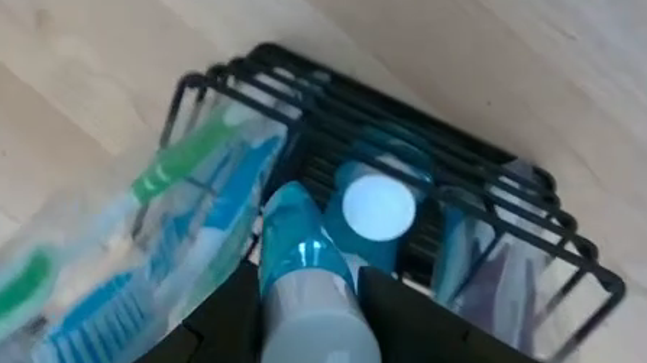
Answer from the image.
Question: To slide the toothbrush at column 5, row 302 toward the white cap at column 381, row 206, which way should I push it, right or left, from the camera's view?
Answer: right

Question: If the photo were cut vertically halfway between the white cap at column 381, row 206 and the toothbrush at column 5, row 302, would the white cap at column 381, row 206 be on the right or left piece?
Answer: right

